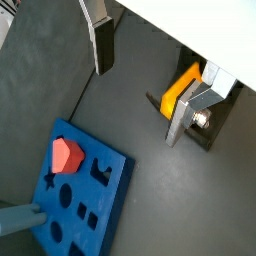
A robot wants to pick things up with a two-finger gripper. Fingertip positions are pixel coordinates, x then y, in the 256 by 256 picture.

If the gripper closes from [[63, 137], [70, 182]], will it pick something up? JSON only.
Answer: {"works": true}

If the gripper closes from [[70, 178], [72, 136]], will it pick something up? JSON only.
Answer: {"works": true}

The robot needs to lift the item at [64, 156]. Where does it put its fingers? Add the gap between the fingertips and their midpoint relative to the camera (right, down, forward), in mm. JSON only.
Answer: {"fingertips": [[68, 181], [74, 134]], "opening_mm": 77, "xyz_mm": [-119, 48, 348]}

